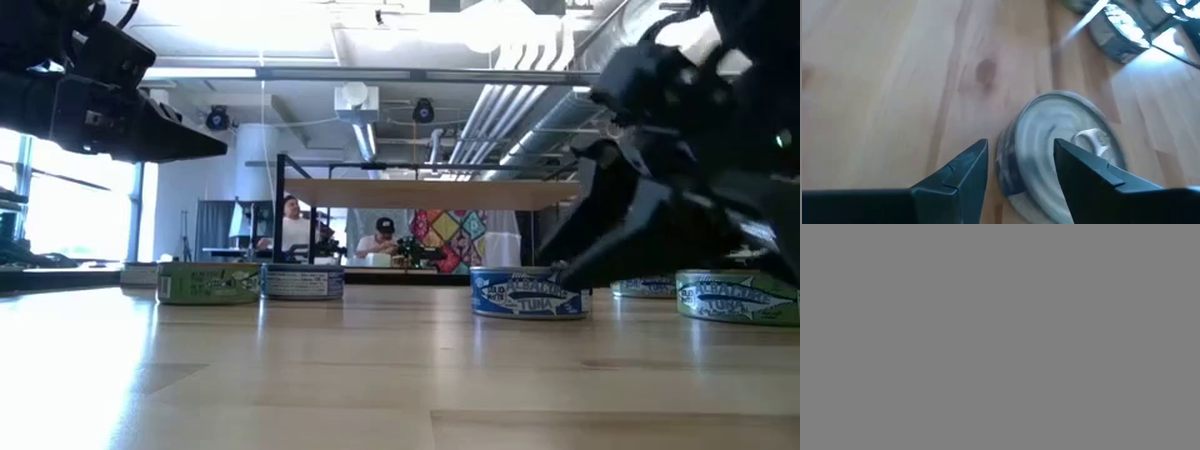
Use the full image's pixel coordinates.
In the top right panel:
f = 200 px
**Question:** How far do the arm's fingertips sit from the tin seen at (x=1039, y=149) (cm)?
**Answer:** 1.3 cm

